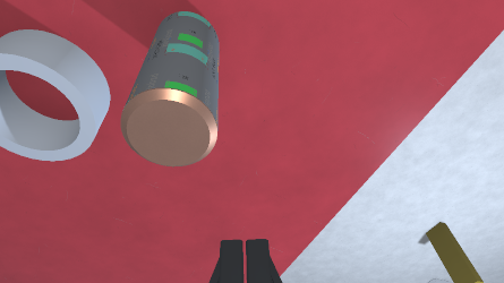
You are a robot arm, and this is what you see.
1. Is the can sitting left or right of the fingertips?
left
2. So is the roll of tape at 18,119 left of the fingers, or right of them?
left
3. How far the fingers are from the surface at 322,39?
~22.5 cm
4. what's the forward distance to the roll of tape from the fingertips along the approach axis
~18.3 cm
5. I want to know how far the can is from the camera.
~15.9 cm
